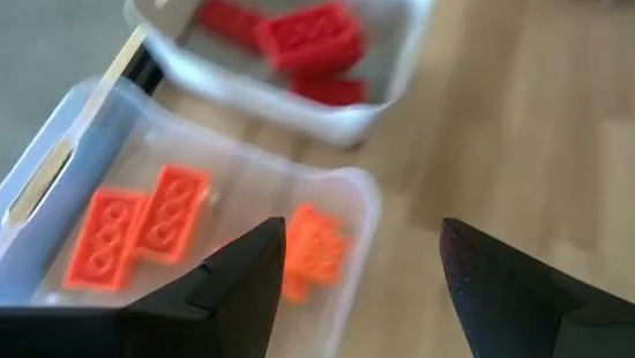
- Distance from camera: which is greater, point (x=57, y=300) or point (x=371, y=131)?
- Point (x=371, y=131).
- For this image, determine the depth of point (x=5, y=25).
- 1.303 m.
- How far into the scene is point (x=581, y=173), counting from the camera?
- 0.326 m.
